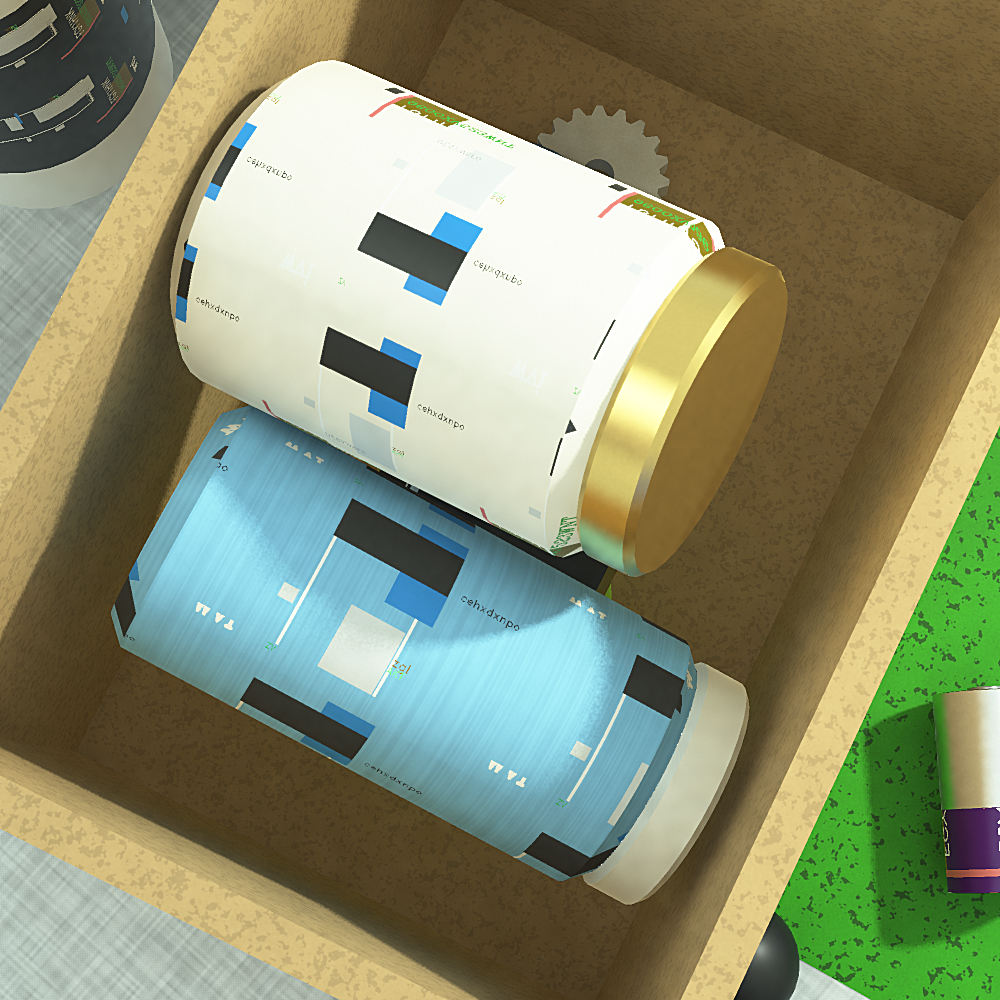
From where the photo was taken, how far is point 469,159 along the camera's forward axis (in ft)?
1.627

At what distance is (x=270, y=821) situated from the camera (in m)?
0.687

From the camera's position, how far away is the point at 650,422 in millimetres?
469

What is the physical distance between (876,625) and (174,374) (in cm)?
20.6

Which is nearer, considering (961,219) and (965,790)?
(965,790)

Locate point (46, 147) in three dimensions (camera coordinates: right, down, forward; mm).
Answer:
(-137, -106, 662)

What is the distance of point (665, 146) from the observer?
2.361 ft

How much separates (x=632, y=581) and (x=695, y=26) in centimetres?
17.4

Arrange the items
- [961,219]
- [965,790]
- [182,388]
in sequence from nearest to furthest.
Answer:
[182,388], [965,790], [961,219]

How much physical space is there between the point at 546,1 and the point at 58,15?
18.0 cm

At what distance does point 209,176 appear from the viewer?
0.501 m

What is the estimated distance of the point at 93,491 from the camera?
55.6 centimetres

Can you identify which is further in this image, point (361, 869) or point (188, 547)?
point (361, 869)

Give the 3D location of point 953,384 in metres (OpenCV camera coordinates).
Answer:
(0.107, -0.027, 0.517)

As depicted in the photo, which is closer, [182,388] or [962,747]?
[182,388]

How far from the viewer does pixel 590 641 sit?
52.9cm

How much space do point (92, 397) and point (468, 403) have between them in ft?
0.308

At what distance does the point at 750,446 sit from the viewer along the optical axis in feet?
2.314

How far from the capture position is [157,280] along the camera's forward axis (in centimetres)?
52.0

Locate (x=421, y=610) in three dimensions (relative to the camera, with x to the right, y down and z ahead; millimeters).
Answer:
(-19, 26, 517)

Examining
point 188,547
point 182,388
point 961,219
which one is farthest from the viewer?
point 961,219

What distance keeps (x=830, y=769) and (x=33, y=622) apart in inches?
8.28

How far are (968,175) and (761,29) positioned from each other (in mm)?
84
